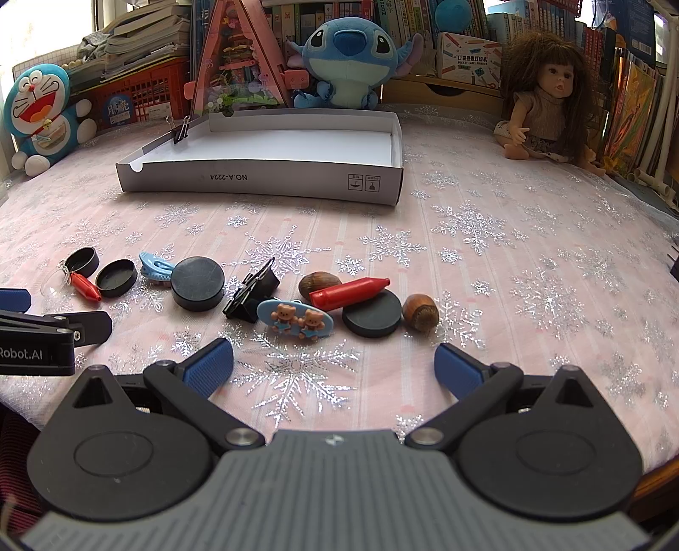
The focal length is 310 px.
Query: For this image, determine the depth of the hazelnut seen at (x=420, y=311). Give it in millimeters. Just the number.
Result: 161
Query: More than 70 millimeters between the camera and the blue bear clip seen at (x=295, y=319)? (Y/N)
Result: Y
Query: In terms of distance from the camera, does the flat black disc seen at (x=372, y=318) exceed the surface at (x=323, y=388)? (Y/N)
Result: Y
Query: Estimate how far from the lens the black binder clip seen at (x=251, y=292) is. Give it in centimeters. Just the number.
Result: 16.7
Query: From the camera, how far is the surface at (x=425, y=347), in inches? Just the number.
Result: 6.3
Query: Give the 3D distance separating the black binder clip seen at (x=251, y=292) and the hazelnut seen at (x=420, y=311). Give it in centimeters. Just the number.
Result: 9.1
